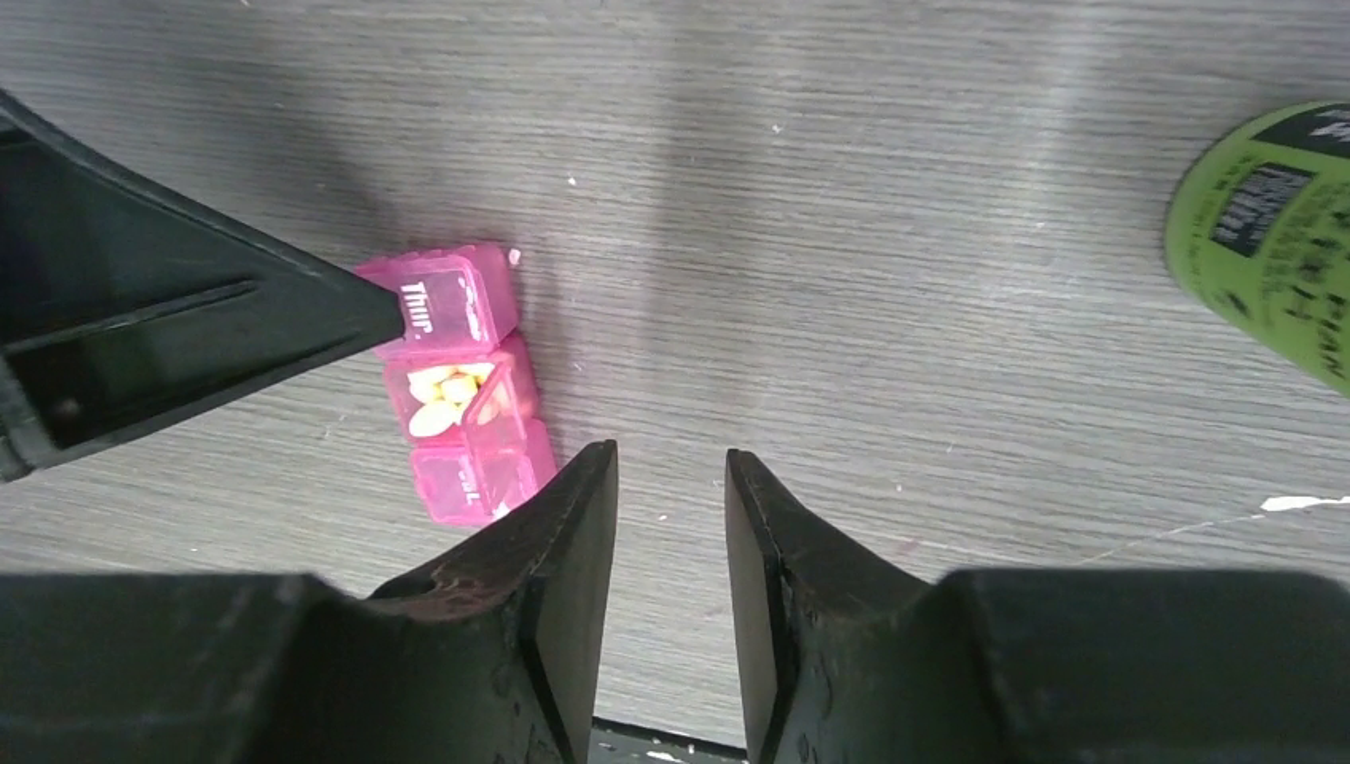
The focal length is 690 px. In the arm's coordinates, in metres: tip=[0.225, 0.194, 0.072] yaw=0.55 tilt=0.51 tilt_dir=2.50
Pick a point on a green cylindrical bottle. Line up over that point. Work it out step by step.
Green cylindrical bottle: pixel (1258, 215)
Going straight down, the gripper lands at: (710, 363)
Gap right in the picture ≈ 0.111 m
Gap up in the picture ≈ 0.054 m
Picture right, in the arm's axes = (cos(yaw), sin(yaw)) = (cos(0.55), sin(0.55)) = (0.853, 0.523)
Picture up, in the arm's axes = (-sin(yaw), cos(yaw)) = (-0.523, 0.853)
Move = gap right × picture right + gap up × picture up = 0.111 × (0.853, 0.523) + 0.054 × (-0.523, 0.853) = (0.066, 0.104) m
Target = tip + move = (0.225, 0.194) + (0.066, 0.104) = (0.291, 0.298) m
Length of the move = √(0.066² + 0.104²) = 0.123 m
Lined up already (within 0.02 m)? 0.123 ≥ 0.02, so no
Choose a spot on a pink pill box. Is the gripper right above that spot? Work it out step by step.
Pink pill box: pixel (462, 385)
Going straight down, the gripper lands at: (710, 363)
Gap right in the picture ≈ -0.069 m
Gap up in the picture ≈ -0.006 m
Picture right, in the arm's axes = (cos(yaw), sin(yaw)) = (cos(0.55), sin(0.55)) = (0.853, 0.523)
Picture up, in the arm's axes = (-sin(yaw), cos(yaw)) = (-0.523, 0.853)
Move = gap right × picture right + gap up × picture up = -0.069 × (0.853, 0.523) + (-0.006) × (-0.523, 0.853) = (-0.056, -0.041) m
Target = tip + move = (0.225, 0.194) + (-0.056, -0.041) = (0.169, 0.153) m
Length of the move = √((-0.056)² + (-0.041)²) = 0.069 m
Lined up (within 0.02 m)? 0.069 ≥ 0.02, so no
